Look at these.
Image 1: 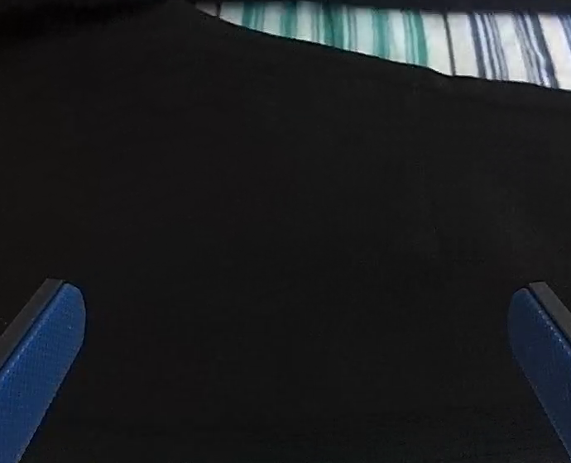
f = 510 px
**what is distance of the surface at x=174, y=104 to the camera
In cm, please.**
22.2

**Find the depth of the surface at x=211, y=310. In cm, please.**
19.3

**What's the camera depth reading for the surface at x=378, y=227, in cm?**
20.6

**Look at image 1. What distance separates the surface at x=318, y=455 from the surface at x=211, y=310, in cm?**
6.8

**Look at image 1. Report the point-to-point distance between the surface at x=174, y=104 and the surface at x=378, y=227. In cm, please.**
10.5

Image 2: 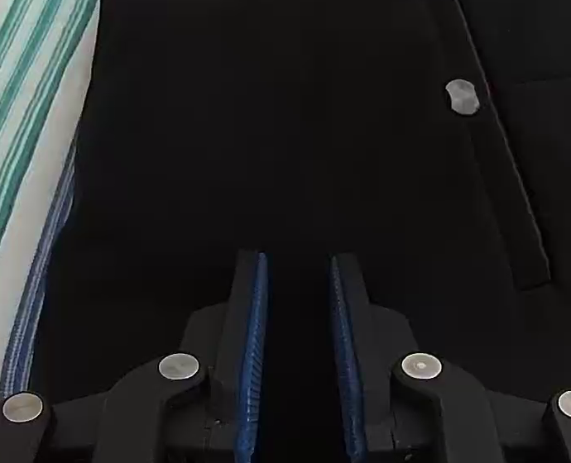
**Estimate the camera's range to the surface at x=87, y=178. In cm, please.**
15.3

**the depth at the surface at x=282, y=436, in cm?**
12.0

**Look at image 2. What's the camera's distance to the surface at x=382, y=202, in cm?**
13.3

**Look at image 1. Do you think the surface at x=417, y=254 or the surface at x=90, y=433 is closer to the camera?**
surface at x=90, y=433

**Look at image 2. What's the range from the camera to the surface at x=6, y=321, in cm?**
13.9

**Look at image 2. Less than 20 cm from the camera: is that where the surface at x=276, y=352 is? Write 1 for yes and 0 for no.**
1

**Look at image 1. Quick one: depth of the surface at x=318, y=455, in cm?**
17.3

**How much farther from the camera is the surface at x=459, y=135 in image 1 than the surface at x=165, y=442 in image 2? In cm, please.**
15.5

